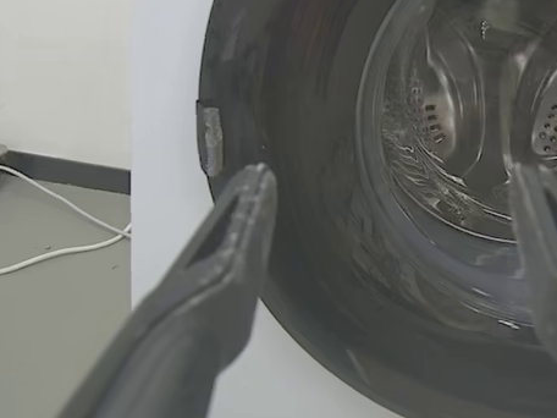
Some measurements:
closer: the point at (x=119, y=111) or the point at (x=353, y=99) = the point at (x=353, y=99)
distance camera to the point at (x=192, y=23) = 40 cm
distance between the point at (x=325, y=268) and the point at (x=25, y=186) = 99 cm
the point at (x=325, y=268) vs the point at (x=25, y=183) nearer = the point at (x=325, y=268)
